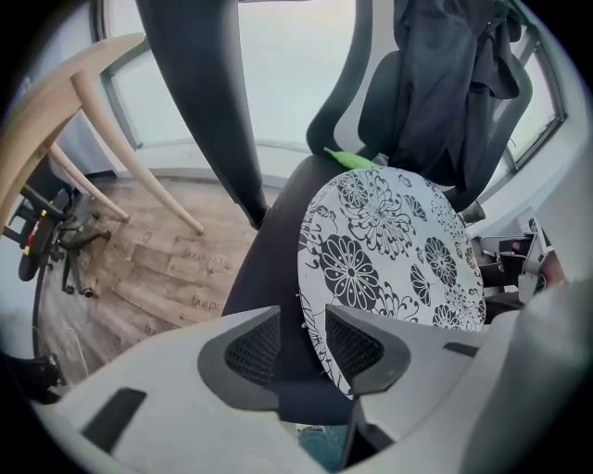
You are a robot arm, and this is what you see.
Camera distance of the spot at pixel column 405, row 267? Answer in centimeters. Approx. 17.8 centimeters
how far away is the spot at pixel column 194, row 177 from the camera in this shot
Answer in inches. Approx. 29.1 inches
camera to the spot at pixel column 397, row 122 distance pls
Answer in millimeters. Approx. 186 millimeters
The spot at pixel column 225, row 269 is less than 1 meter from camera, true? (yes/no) Yes
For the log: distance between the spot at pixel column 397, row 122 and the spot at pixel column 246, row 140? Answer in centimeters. Approx. 27.9 centimeters
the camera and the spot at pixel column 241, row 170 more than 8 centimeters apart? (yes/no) Yes
